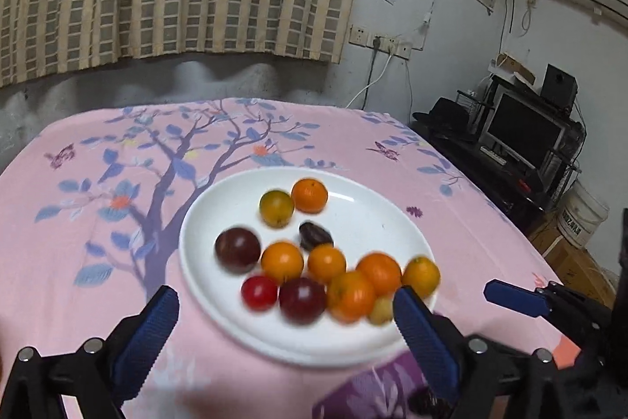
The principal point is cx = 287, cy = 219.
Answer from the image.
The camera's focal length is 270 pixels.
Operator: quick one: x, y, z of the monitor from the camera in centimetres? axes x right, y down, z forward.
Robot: (119.7, -47.1, 105.7)
